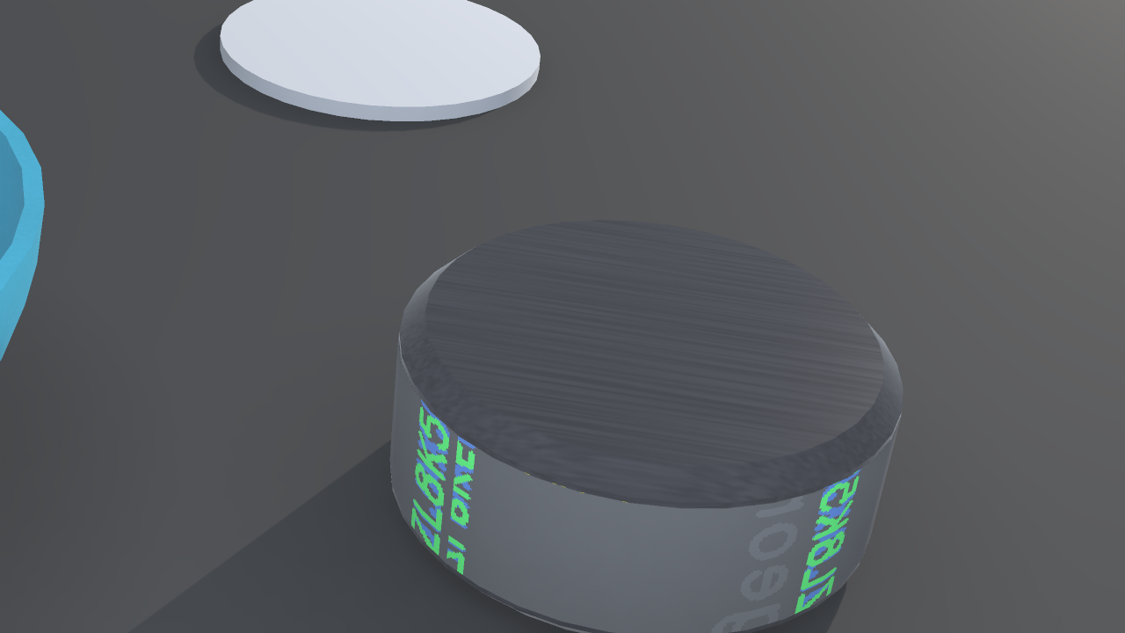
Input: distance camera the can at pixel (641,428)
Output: 256 millimetres
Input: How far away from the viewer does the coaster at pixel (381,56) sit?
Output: 449 millimetres
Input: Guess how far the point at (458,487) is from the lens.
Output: 262 millimetres
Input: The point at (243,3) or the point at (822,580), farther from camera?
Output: the point at (243,3)
